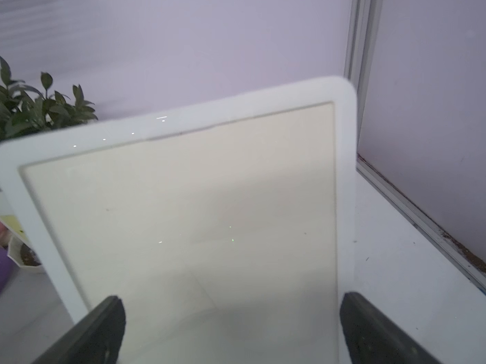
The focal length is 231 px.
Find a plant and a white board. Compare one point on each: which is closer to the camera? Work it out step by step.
Plant: pixel (11, 116), depth ≈ 24.5 cm
White board: pixel (190, 206), depth ≈ 12.2 cm
Depths: 12.2 < 24.5
Answer: white board
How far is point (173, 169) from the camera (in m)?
0.115
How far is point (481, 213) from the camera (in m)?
0.270
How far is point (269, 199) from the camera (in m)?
0.126
